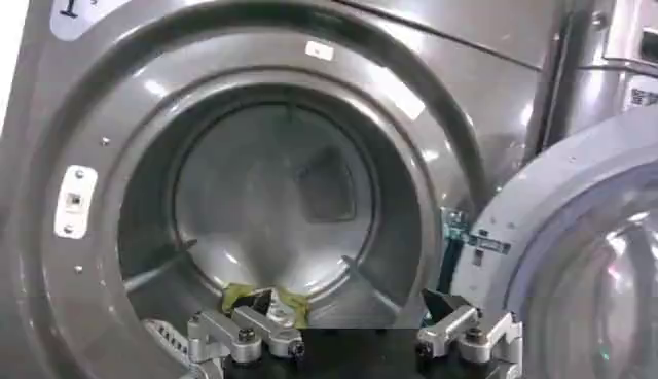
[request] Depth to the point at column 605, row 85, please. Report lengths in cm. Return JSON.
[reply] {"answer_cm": 17.5}
